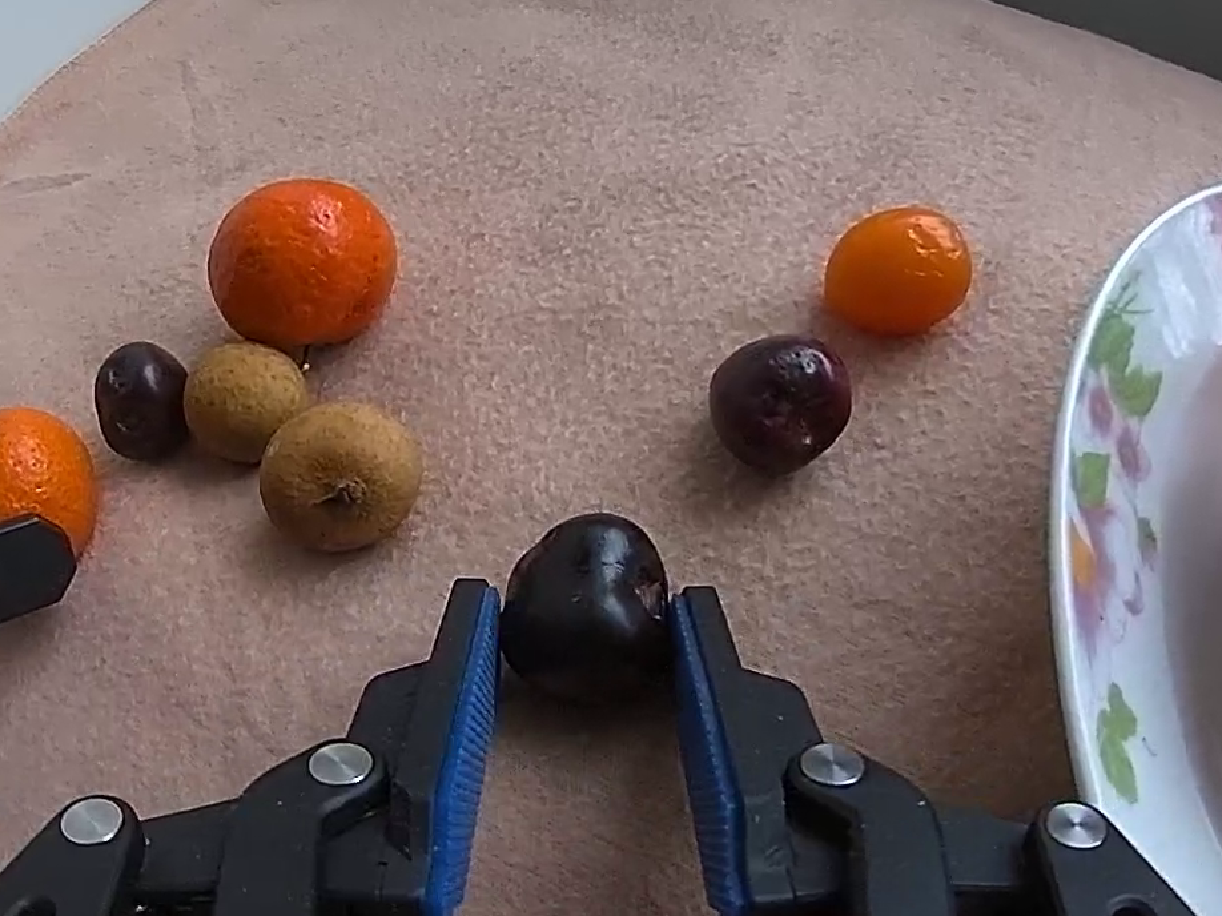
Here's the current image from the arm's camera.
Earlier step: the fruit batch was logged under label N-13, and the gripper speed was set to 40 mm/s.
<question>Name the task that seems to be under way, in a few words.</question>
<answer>Picking up small fruits</answer>
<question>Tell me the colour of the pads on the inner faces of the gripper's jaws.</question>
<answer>The pads on the inner faces of the jaws are blue.</answer>
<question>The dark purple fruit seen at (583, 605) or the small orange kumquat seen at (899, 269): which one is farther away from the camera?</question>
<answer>The small orange kumquat.</answer>
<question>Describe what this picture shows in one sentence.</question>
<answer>A gripper with two jaws closes around a dark round fruit on a pinkish fuzzy surface, with orange, tan and dark purple fruits around it and a floral dish at the right edge.</answer>
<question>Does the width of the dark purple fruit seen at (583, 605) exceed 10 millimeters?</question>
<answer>Yes.</answer>
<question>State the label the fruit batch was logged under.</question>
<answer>The fruit batch was logged under label N-13.</answer>
